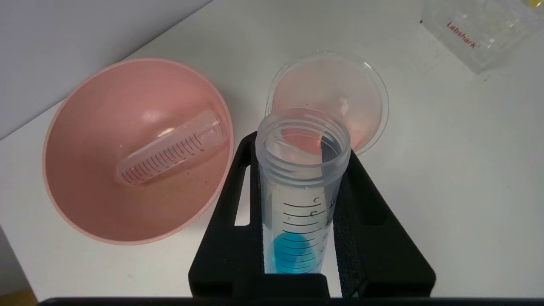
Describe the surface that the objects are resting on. A plain white tabletop
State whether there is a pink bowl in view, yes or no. Yes
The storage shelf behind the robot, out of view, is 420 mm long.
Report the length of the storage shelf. 420 mm
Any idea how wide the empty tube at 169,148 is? 2.9cm
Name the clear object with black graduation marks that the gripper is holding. A plastic centrifuge tube
